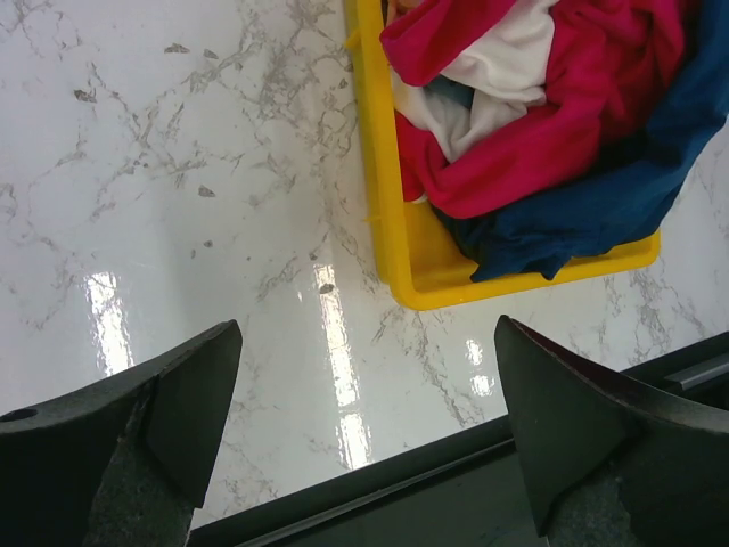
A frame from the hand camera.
Check whether the distance from the camera to the surface at column 206, row 48 is below 50 centimetres. Yes or no? -> Yes
Nearer to camera: the surface at column 92, row 210, or the surface at column 384, row 424? -> surface at column 92, row 210
What depth would a depth sensor at the camera report for the surface at column 170, row 124? (Unit: centimeters) Round it. Leave out the unit. -> 28
